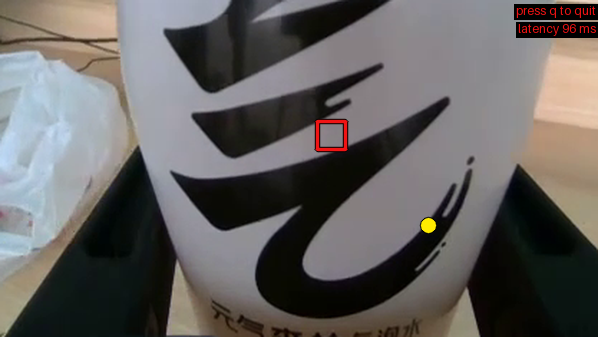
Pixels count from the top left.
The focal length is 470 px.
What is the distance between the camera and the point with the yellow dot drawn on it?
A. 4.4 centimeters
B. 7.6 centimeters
B
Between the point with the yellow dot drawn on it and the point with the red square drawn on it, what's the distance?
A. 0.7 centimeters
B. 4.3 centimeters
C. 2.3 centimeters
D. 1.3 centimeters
C
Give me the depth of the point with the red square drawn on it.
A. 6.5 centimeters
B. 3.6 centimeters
A
